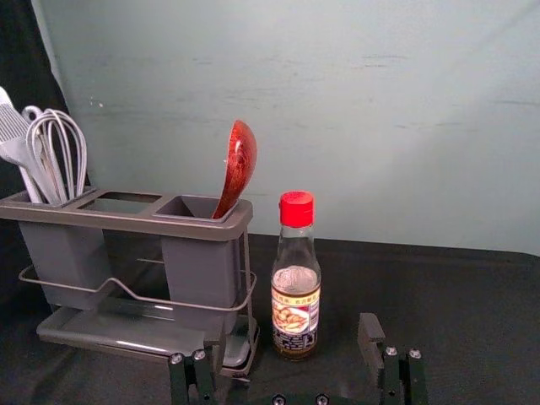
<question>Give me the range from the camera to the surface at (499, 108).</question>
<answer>69.8cm</answer>
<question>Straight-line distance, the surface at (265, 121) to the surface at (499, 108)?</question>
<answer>50.8cm</answer>
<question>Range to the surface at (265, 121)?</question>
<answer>79.5cm</answer>
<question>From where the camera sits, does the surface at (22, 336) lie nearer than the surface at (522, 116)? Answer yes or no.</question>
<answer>Yes</answer>
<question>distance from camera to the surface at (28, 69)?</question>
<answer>77.5cm</answer>
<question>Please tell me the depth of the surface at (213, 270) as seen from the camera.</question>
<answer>27.6cm</answer>
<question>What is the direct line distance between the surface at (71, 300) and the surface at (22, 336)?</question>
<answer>9.9cm</answer>
